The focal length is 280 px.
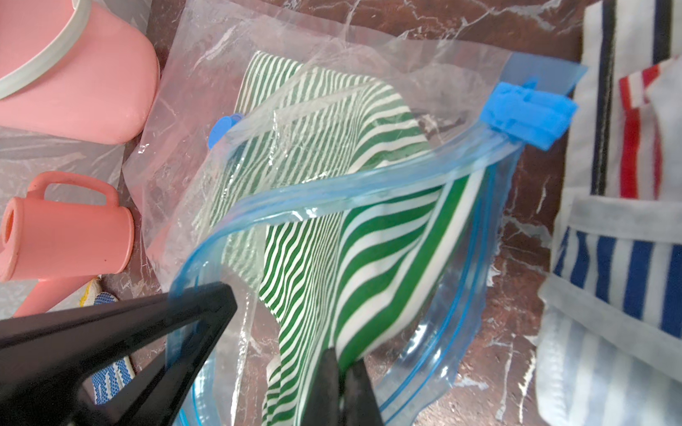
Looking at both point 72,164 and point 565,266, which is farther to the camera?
point 72,164

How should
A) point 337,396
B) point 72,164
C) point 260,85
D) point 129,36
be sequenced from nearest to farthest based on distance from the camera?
1. point 337,396
2. point 260,85
3. point 129,36
4. point 72,164

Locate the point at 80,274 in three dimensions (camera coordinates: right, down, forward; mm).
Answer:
(-348, 76, 380)

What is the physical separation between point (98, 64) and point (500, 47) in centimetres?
43.0

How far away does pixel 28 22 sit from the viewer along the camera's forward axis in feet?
0.913

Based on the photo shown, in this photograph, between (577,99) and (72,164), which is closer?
(577,99)

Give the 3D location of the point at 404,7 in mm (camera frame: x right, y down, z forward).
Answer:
(47, -144, 206)

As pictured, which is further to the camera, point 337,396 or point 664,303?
point 664,303

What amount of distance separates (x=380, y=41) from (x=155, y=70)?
14.09 inches

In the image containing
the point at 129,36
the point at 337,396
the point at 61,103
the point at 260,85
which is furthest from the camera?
the point at 129,36

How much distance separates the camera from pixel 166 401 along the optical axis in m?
0.118

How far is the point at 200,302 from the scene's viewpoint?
12.8 centimetres

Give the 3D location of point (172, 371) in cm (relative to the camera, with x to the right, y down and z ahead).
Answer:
(-7.3, 6.4, 12.5)

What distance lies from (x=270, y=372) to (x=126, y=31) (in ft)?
1.449

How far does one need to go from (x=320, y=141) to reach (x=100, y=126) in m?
0.347

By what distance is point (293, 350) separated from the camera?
8.55 inches

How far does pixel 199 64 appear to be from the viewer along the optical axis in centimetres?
35.5

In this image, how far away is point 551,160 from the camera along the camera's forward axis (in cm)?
15.3

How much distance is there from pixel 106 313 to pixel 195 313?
31mm

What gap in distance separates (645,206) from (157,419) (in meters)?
0.194

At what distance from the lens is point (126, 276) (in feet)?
1.360

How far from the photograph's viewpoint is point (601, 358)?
0.364ft

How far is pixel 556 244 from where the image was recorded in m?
0.146
